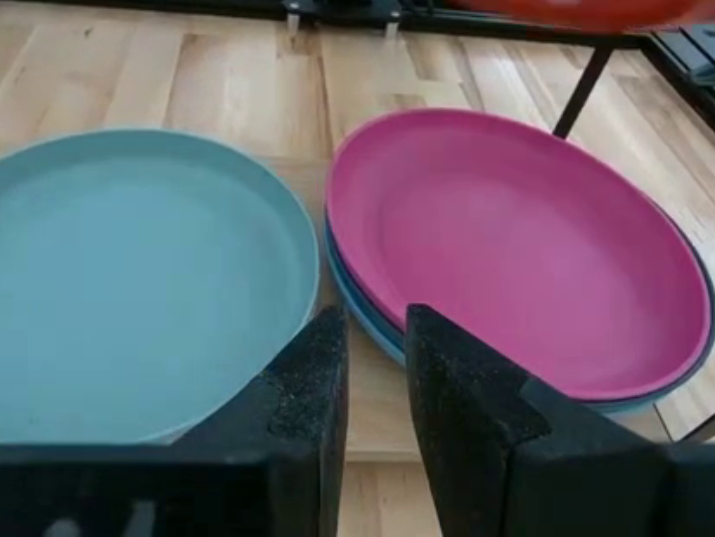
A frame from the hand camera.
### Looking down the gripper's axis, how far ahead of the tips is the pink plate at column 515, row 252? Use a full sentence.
Counting only the direction the gripper points, the pink plate at column 515, row 252 is ahead of the jaw tips by 20.1 centimetres.

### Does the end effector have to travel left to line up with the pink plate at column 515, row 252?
No.

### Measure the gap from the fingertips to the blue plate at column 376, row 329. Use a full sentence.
Right now, the blue plate at column 376, row 329 is 15.6 centimetres from the gripper tips.

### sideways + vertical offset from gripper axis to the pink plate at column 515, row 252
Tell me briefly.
You'd move 9.6 centimetres to the right and 7.1 centimetres down.

